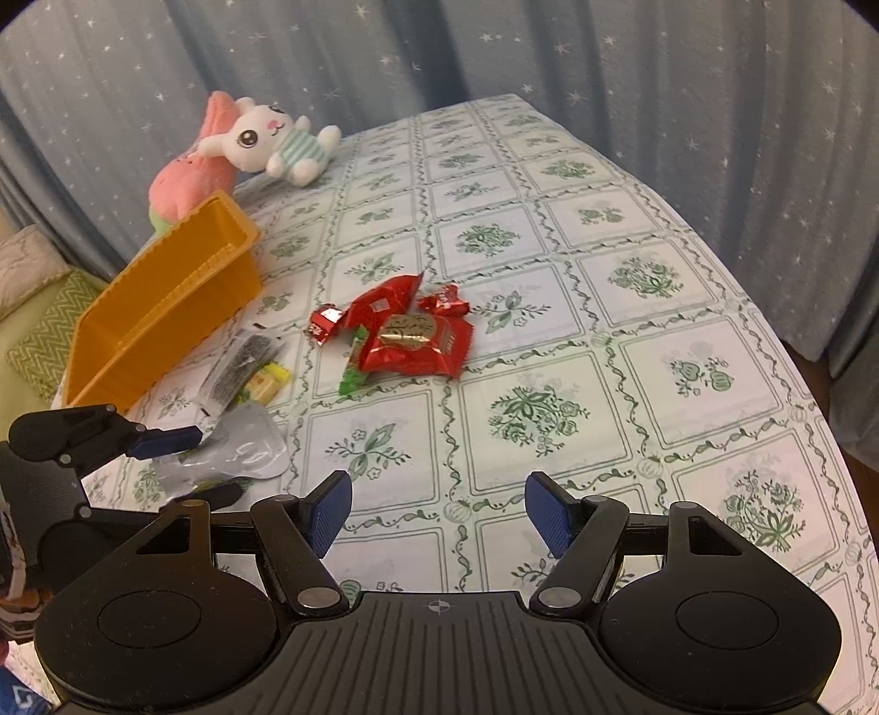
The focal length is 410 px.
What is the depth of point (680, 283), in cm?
24.5
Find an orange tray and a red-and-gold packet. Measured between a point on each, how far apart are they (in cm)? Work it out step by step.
Orange tray: at (132, 324), depth: about 43.1 cm
Red-and-gold packet: at (407, 344), depth: about 24.1 cm
Gap in the image plane: about 39.0 cm
Depth gap = 43.1 - 24.1 = 19.0 cm
Distance = sqrt(gap in the image plane^2 + depth gap^2) = sqrt(39.0^2 + 19.0^2) = 43.4 cm
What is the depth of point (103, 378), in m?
0.290
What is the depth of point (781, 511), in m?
0.143
